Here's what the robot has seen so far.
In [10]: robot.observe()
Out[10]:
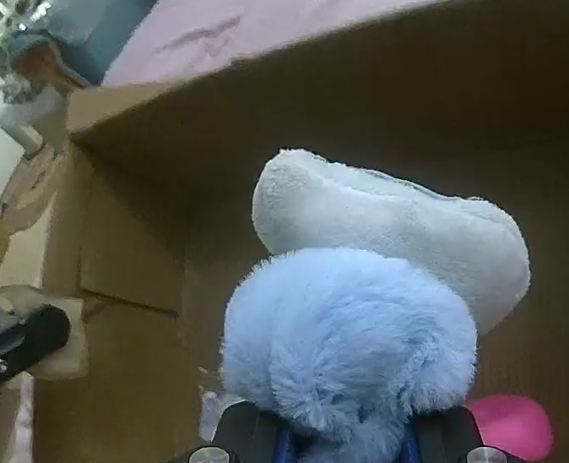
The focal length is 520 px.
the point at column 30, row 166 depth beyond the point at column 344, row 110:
2410mm.
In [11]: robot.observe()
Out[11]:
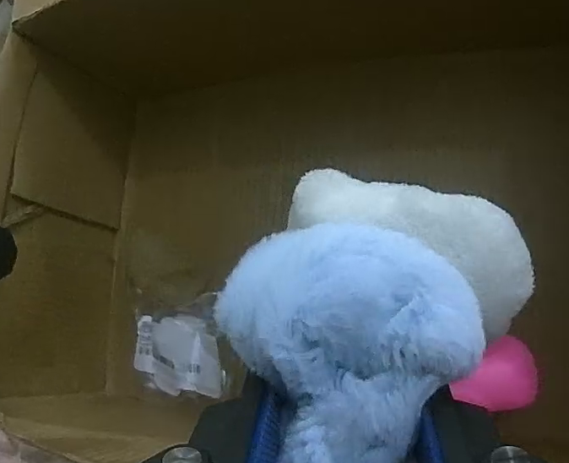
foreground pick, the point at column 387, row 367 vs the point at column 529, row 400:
The point at column 387, row 367.
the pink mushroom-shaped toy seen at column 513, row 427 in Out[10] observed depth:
170mm.
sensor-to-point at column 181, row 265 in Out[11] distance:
263mm.
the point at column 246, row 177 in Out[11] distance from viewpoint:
260mm.
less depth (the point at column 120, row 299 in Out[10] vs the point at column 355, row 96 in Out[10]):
The point at column 355, row 96 in Out[10].
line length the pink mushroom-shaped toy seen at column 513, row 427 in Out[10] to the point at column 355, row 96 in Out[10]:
152mm.
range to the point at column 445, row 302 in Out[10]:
97mm.
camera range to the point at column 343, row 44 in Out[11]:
228mm.
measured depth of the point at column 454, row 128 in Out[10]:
237mm.
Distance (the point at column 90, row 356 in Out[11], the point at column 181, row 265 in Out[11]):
74mm.
